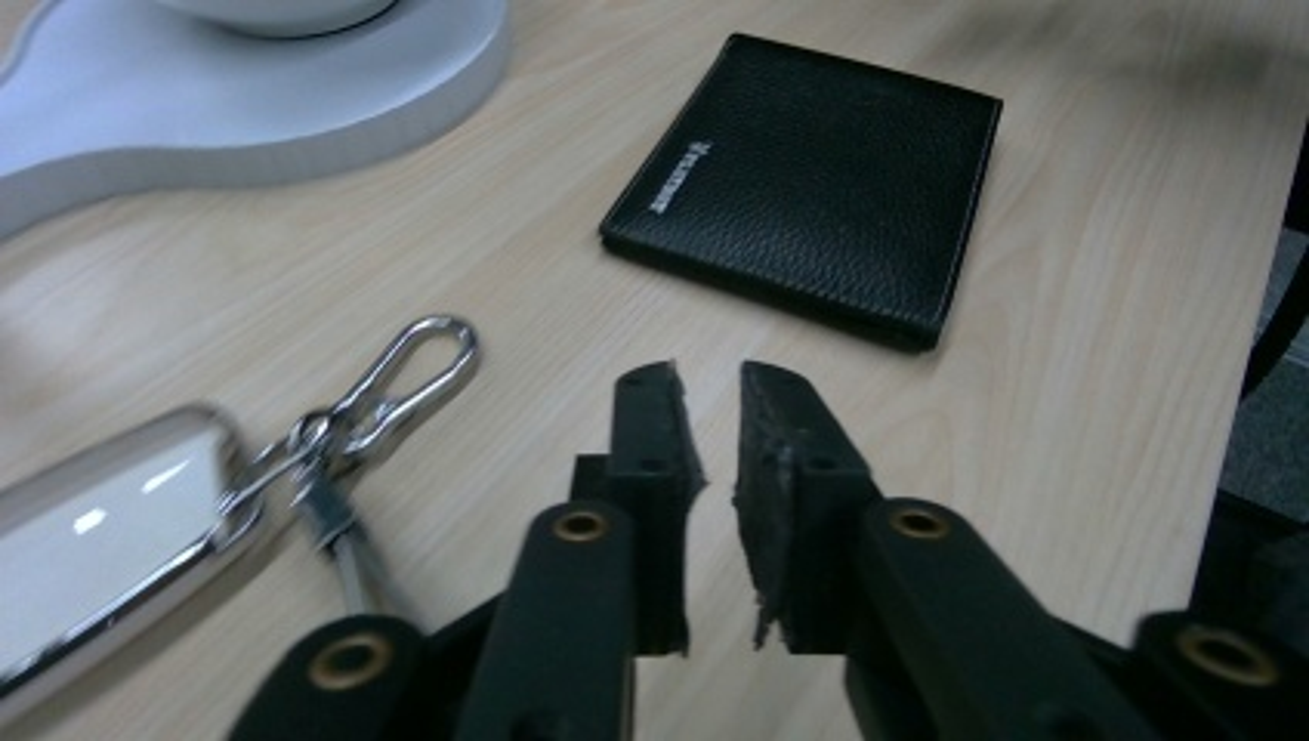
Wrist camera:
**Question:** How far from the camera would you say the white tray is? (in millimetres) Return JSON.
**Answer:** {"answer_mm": 215}

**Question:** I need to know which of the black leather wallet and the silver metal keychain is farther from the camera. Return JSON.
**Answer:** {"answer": "black leather wallet"}

